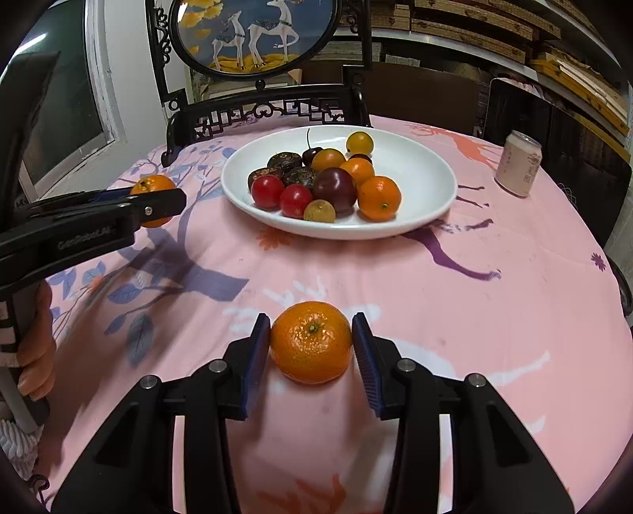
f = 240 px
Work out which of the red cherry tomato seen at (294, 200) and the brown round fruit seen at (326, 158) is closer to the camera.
red cherry tomato
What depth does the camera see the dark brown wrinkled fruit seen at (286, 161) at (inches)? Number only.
10.2
